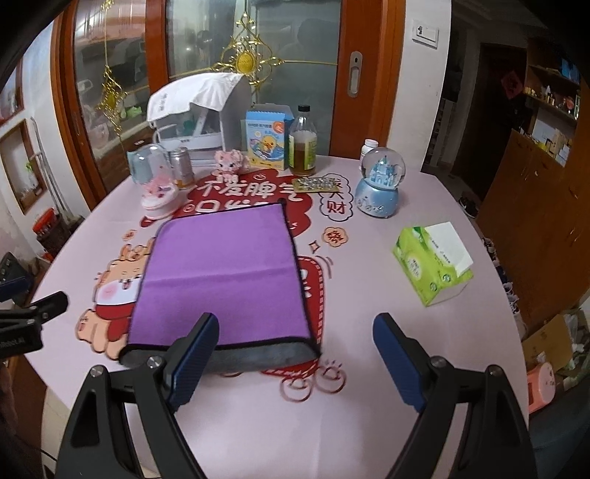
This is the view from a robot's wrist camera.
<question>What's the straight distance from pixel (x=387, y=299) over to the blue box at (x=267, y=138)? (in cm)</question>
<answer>51.0 centimetres.</answer>
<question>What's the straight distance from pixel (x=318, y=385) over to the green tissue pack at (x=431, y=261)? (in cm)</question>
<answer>25.1 centimetres.</answer>
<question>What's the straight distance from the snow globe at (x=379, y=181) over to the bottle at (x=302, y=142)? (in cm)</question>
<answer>22.3 centimetres.</answer>
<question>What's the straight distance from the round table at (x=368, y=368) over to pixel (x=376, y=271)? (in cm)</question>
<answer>17.4 centimetres.</answer>
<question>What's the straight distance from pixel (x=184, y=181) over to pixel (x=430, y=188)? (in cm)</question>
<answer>74.7 centimetres.</answer>
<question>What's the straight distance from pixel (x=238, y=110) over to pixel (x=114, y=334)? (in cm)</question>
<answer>67.4 centimetres.</answer>
